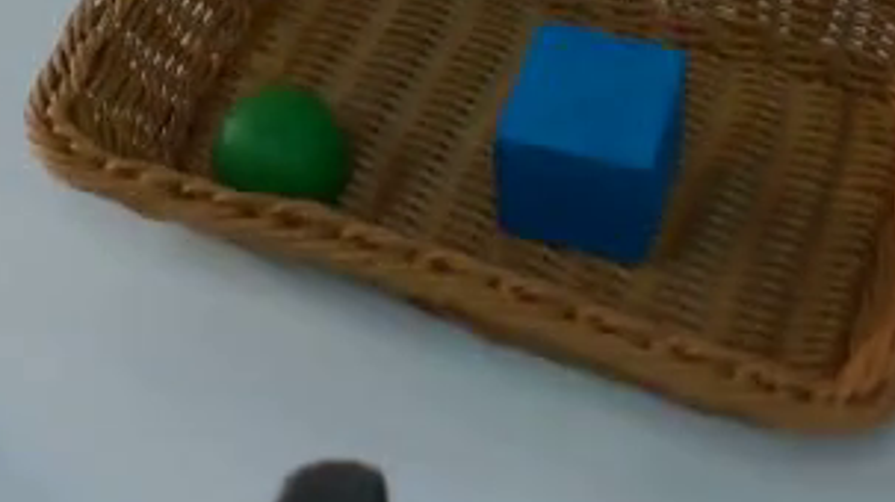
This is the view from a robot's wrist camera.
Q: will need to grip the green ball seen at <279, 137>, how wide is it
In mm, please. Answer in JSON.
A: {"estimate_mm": 41}
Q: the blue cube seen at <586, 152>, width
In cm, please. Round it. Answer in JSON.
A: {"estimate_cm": 6}
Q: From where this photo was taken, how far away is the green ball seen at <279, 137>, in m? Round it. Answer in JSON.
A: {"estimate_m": 0.57}
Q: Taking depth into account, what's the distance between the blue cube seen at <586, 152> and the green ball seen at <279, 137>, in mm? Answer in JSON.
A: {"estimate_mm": 99}
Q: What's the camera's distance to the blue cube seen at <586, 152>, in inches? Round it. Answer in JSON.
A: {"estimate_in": 21}
